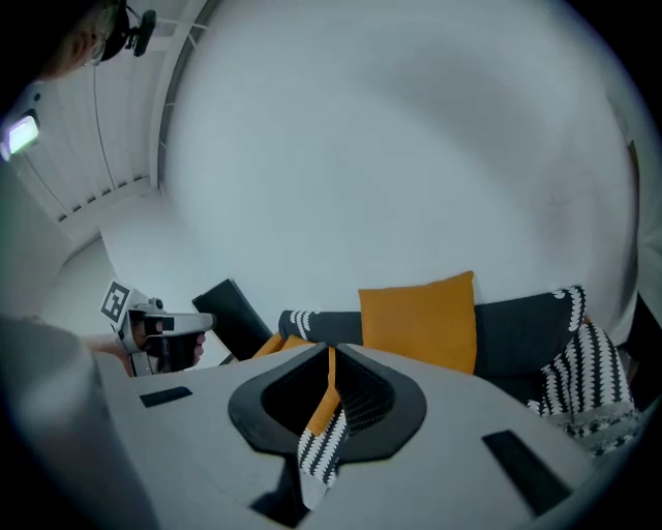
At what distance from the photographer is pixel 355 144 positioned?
0.35m

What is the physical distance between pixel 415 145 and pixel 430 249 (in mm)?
273

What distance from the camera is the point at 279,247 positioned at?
0.70 m

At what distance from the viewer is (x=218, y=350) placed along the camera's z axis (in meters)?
1.66

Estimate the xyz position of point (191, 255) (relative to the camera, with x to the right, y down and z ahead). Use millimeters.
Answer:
(-1674, -245, 1483)

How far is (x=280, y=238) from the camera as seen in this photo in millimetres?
673

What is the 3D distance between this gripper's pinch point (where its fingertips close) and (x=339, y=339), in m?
0.67

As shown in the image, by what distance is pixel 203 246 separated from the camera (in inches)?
46.74

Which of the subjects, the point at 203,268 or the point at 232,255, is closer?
the point at 232,255

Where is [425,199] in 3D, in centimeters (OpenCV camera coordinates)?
(23.5, -19.3, 33.6)

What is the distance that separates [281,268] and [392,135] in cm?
69.1

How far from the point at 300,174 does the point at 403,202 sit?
35.5cm

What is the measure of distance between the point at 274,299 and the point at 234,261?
40.5 cm

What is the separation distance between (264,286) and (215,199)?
648 millimetres

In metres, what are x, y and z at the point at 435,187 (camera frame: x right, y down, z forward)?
(0.252, -0.214, 0.309)

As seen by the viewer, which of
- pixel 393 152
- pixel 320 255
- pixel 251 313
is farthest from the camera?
pixel 251 313

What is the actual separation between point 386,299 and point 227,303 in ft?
4.30

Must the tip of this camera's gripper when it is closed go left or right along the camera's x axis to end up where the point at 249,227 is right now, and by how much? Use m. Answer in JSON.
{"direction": "left", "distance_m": 0.426}

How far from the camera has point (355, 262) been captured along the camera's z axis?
0.55 metres

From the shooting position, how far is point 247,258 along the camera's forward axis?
874mm

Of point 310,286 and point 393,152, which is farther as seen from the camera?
point 310,286

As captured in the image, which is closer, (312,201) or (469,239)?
(469,239)

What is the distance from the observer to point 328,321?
2.507 ft

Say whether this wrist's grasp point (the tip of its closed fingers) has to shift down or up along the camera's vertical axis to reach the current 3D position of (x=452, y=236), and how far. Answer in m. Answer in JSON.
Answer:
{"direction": "up", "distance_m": 0.155}

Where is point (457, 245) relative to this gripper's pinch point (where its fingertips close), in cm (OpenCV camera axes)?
(33.8, -13.2, 23.7)

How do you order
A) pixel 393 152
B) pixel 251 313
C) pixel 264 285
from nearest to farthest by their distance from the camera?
1. pixel 393 152
2. pixel 264 285
3. pixel 251 313

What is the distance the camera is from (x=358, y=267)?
550 millimetres
